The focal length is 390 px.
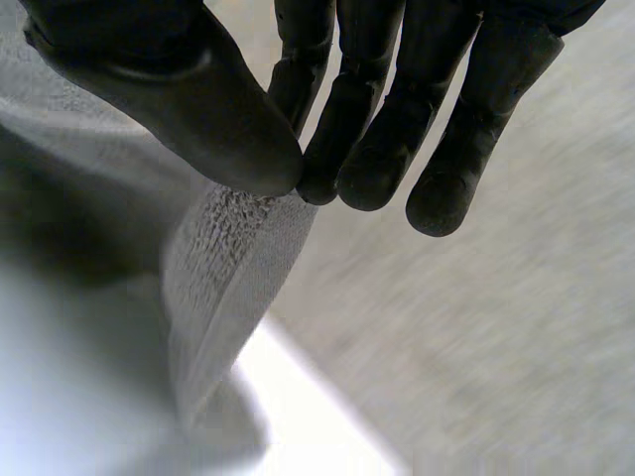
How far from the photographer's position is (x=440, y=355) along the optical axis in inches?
23.89

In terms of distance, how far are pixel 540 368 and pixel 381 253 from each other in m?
0.28

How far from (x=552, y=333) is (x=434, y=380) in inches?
7.23

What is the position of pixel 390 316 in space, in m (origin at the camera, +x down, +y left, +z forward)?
(0.134, -0.124, 0.637)

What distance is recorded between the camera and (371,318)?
648 mm

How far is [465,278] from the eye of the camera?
0.60 meters

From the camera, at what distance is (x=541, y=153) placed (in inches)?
22.73

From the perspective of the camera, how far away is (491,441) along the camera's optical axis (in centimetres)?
57.3

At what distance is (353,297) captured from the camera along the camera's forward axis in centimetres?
66.0

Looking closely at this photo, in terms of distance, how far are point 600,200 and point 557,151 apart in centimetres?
9.2

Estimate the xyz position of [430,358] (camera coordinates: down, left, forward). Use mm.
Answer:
(194, -182, 612)

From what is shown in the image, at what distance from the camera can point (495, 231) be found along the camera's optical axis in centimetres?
59.2

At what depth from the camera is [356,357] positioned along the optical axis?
651mm

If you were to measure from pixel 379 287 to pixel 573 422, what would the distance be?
327 mm

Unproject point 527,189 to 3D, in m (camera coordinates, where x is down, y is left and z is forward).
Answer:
(-0.067, -0.319, 0.580)

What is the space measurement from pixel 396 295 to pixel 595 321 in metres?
0.28

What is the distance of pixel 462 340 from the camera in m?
0.60

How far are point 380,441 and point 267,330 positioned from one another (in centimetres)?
24.9
